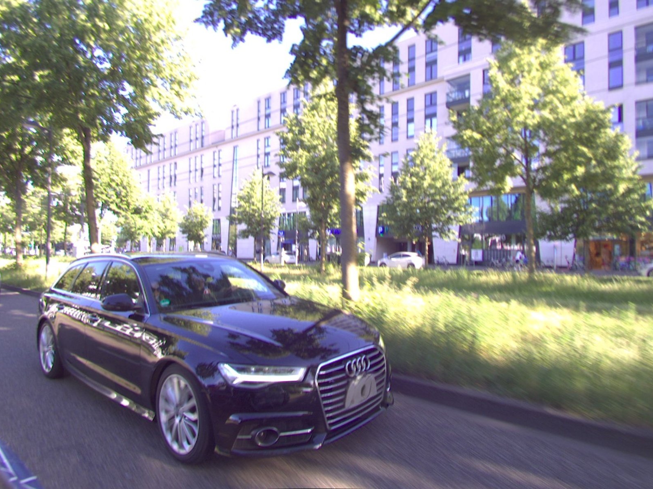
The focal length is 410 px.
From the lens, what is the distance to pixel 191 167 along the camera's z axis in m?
75.7

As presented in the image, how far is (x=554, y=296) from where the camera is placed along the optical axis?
41.6 feet

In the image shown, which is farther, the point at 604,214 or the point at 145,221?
the point at 145,221

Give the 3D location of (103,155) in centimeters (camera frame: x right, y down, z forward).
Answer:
(-2247, -869, 4041)

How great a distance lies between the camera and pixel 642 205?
22.0m

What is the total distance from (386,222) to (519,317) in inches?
912

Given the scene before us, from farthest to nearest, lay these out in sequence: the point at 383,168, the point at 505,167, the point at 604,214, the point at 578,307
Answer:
the point at 383,168 > the point at 604,214 > the point at 505,167 > the point at 578,307

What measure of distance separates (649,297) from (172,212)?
5359 centimetres

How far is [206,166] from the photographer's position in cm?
7258

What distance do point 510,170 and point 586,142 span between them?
2369 millimetres

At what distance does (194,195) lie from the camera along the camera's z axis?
75.1 m

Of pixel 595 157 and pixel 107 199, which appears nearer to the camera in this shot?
pixel 595 157

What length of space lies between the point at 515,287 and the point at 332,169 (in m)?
9.18

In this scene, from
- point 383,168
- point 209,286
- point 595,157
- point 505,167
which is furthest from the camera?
point 383,168

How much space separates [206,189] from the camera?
7235 centimetres

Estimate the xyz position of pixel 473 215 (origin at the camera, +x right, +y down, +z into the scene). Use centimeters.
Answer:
(1066, -204, 2979)

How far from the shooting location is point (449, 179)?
28628 millimetres

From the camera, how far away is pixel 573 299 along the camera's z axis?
12108 millimetres

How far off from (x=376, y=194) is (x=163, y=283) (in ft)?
58.3

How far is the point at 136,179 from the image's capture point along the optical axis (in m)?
43.4

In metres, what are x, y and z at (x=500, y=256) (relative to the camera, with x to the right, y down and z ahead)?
(16.85, 1.08, 39.75)

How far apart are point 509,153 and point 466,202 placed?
44.3 feet

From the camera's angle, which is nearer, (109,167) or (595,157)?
(595,157)
